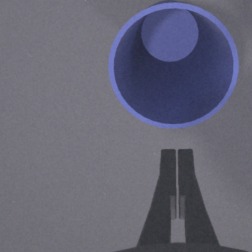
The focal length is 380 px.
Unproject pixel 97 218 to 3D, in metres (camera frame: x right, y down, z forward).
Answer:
(-0.028, 0.095, 0.401)

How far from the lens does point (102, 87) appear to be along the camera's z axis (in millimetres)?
339

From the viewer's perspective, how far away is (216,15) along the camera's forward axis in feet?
0.995

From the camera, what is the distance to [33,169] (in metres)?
0.381

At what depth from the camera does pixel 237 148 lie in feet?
1.163

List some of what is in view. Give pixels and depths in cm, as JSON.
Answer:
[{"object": "cup", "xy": [173, 65], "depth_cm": 31.2}]

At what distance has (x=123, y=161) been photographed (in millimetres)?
370

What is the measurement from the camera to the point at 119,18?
1.024ft

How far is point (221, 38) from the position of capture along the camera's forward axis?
0.741ft

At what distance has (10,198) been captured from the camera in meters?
0.398

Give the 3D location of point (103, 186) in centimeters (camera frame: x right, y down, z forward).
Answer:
(-2.2, 6.0, 38.4)
